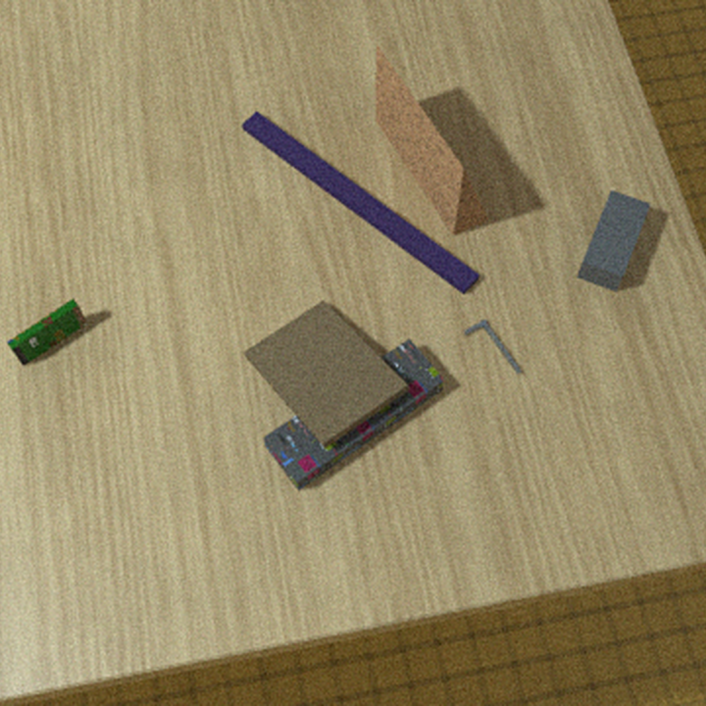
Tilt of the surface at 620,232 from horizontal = 0°
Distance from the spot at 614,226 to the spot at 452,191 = 13.9 centimetres
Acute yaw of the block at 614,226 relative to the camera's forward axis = 25°
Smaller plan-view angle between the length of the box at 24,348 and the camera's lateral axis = 39°
